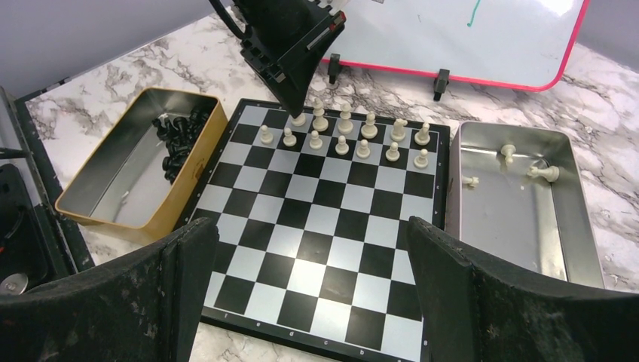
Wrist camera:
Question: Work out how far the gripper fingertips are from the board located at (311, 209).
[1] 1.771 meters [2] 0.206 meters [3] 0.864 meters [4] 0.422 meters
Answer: 2

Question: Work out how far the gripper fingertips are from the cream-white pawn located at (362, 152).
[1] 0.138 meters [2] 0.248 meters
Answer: 2

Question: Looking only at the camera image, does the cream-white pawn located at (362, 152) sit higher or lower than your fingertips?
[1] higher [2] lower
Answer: 1

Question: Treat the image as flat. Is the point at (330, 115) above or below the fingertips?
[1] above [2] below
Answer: 1

